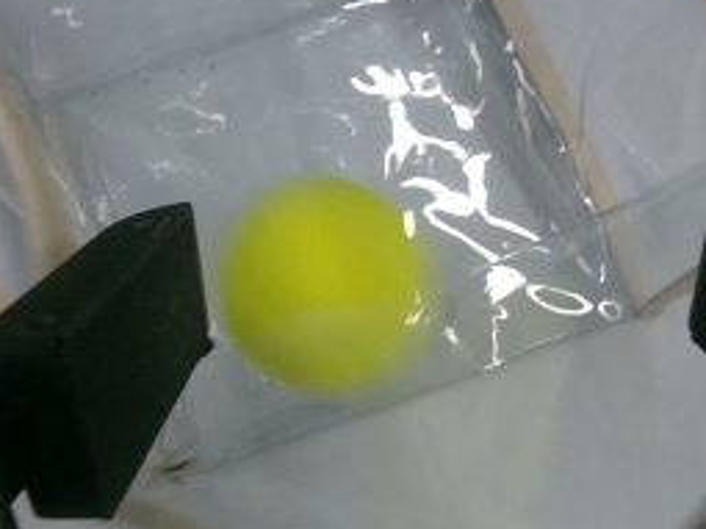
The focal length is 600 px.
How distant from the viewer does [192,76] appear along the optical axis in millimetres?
313

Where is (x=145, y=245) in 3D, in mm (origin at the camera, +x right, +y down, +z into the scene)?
(-28, -3, 85)

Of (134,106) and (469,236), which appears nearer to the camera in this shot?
(469,236)

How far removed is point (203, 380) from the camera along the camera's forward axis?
285mm

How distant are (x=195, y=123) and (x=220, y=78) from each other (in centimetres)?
2.7

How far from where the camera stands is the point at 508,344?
27.9cm

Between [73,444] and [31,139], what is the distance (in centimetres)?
28.2

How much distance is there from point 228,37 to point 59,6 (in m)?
0.091

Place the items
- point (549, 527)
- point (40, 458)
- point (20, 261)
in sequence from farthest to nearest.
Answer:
point (20, 261) → point (549, 527) → point (40, 458)

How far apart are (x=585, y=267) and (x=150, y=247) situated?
242mm

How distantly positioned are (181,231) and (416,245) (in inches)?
8.11

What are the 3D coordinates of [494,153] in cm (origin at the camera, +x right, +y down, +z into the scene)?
(7.1, -5.5, 29.4)

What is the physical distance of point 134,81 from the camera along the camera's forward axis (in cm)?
31.5

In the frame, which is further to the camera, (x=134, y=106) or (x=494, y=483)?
(x=134, y=106)

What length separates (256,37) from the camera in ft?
1.035

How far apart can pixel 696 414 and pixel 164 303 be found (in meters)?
0.270

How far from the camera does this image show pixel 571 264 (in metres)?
0.282

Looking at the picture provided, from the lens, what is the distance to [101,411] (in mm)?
71

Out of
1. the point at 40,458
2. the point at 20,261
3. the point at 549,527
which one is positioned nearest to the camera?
the point at 40,458

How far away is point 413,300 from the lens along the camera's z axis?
285 millimetres

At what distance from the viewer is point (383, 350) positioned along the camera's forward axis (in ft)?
0.927

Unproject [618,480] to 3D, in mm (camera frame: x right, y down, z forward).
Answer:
(122, 99, 268)

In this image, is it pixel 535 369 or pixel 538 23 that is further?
pixel 538 23
